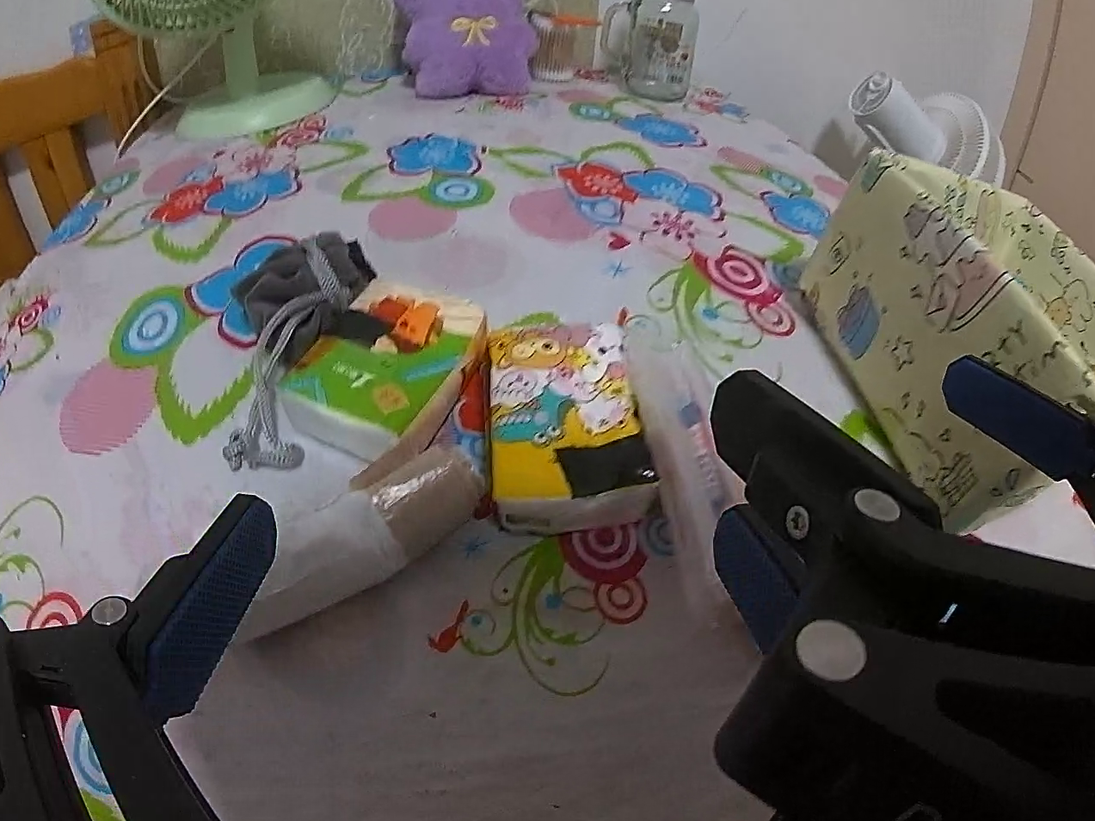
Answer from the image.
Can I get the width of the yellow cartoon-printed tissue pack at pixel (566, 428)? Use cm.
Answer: approximately 5.1cm
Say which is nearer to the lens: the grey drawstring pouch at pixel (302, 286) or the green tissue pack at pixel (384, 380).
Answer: the green tissue pack
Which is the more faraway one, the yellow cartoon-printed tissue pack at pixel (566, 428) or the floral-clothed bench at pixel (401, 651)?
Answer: the yellow cartoon-printed tissue pack
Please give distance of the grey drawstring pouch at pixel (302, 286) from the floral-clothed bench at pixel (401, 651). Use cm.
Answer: approximately 14.8cm
